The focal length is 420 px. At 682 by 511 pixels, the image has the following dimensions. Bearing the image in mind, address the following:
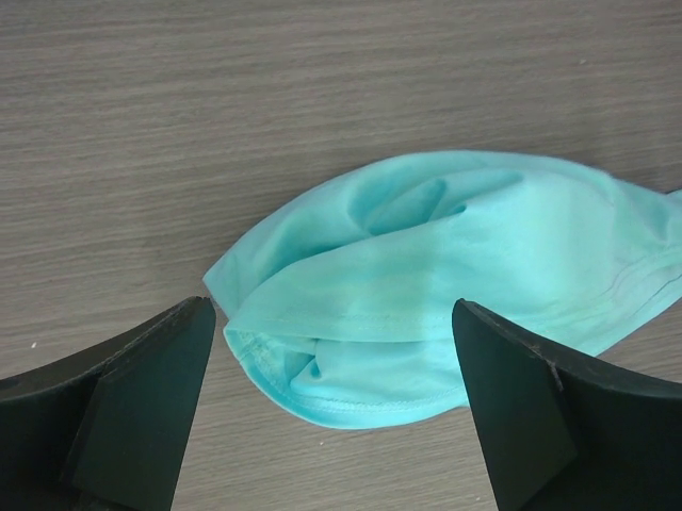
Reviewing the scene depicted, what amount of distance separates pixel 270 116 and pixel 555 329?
0.23m

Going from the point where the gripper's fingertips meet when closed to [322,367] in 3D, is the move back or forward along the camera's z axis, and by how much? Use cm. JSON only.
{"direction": "forward", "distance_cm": 8.3}

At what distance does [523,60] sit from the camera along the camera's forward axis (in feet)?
1.02

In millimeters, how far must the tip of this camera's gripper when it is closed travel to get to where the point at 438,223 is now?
101

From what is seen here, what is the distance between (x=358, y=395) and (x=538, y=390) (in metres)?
0.17

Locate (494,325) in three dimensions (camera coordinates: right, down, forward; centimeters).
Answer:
(4.2, 1.8, 11.4)

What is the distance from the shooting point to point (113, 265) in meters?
0.28

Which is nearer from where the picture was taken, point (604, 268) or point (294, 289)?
point (294, 289)

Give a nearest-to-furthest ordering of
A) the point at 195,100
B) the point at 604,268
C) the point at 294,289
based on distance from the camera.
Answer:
1. the point at 294,289
2. the point at 604,268
3. the point at 195,100

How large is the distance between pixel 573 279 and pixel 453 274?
0.265 ft

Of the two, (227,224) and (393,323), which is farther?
(227,224)

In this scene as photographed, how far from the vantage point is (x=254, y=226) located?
0.29 metres

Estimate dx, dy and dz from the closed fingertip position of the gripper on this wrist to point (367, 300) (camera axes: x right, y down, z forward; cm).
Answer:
(1.7, 0.5, 7.8)

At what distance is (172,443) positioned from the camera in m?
0.11

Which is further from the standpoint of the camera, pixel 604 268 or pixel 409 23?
pixel 409 23

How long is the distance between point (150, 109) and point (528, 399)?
285 mm

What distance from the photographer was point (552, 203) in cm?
23.7

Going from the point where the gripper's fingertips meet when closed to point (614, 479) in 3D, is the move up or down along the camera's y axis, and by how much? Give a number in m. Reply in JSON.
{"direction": "down", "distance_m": 0.017}

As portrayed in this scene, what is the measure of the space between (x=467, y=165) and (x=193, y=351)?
20.8 centimetres

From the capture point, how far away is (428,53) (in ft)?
0.99

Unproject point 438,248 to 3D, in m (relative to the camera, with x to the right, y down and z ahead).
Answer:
(0.052, -0.005, 0.227)

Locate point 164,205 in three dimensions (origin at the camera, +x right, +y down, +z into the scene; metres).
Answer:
(-0.119, -0.035, 0.280)

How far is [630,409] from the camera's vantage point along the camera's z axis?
6.0 centimetres

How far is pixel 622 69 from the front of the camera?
32.0 centimetres

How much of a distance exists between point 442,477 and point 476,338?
0.728 feet

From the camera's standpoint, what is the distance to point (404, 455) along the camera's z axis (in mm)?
296

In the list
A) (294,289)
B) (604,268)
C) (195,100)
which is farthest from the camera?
(195,100)
